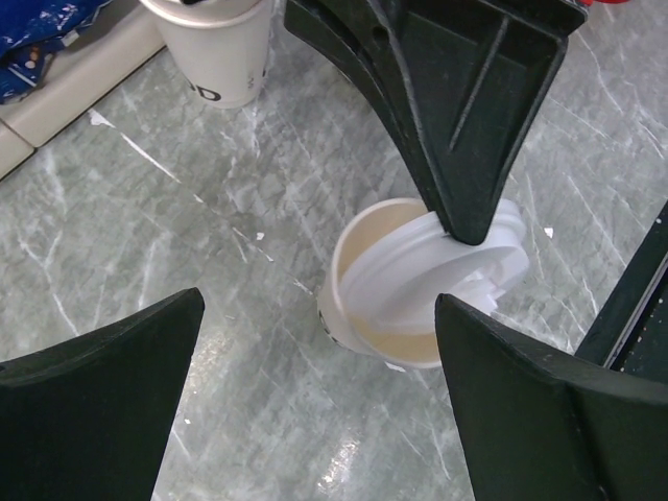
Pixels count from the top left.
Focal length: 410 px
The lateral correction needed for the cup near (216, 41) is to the left.
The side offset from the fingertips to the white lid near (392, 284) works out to 3.0 centimetres right.
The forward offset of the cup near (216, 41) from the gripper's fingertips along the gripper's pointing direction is 17.3 centimetres.
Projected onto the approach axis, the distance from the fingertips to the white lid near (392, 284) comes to 1.2 centimetres.
